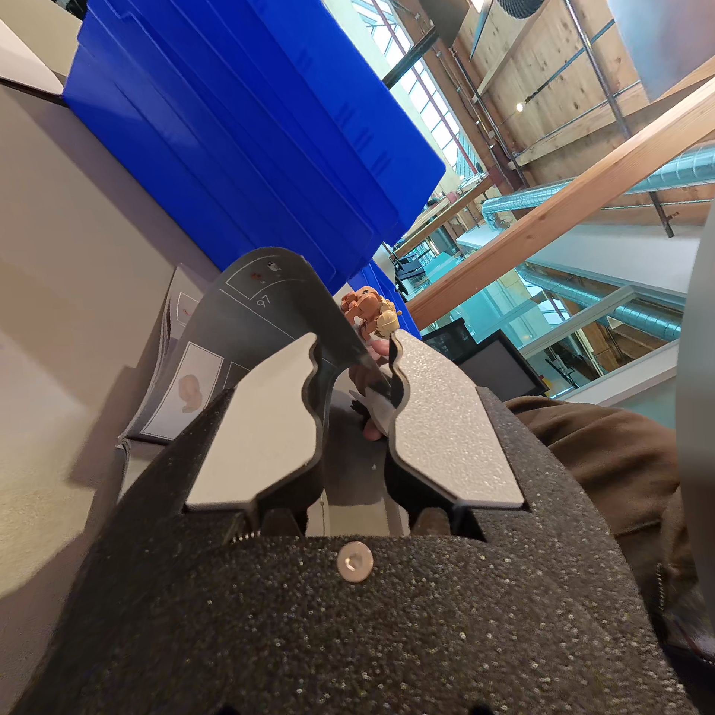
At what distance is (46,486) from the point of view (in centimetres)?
12.4

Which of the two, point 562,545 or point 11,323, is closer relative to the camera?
point 562,545

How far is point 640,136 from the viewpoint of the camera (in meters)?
1.506

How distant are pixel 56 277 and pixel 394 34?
6.989 meters

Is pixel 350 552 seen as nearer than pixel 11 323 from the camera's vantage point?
Yes

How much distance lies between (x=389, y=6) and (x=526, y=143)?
3011mm

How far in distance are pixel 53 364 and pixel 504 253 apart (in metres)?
1.945

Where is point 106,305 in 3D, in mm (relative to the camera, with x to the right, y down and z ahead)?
(-160, -33, 191)

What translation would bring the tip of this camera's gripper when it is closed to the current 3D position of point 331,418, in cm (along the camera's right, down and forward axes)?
(-2.8, 7.7, 18.9)

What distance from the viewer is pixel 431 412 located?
0.276 ft

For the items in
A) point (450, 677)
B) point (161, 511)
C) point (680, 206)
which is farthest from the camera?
point (680, 206)

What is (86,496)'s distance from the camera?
0.132 m

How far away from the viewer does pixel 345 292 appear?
68.9 centimetres

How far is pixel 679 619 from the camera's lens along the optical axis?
0.251 m

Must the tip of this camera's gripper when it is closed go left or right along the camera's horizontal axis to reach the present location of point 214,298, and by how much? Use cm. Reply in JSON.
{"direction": "left", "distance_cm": 7.5}

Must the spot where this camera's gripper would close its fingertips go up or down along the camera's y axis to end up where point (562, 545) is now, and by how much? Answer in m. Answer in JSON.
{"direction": "down", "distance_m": 0.044}

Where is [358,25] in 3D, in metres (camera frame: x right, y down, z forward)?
(0.014, -5.138, 4.637)

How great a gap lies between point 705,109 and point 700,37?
0.401 metres

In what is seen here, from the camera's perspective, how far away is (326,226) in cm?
27.9

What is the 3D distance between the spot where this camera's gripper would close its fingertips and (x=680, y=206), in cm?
472.7

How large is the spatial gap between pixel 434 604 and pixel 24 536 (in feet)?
0.505

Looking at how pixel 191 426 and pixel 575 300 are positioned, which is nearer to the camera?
pixel 191 426

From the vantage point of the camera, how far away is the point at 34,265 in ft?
0.556

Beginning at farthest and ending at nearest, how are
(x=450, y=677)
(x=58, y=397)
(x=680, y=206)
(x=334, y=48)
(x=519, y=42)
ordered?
(x=519, y=42) > (x=680, y=206) > (x=334, y=48) > (x=58, y=397) > (x=450, y=677)

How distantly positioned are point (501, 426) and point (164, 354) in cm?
21.0

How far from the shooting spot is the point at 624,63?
2.792 meters

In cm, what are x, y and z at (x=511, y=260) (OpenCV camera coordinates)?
(88.9, -56.1, 172.8)
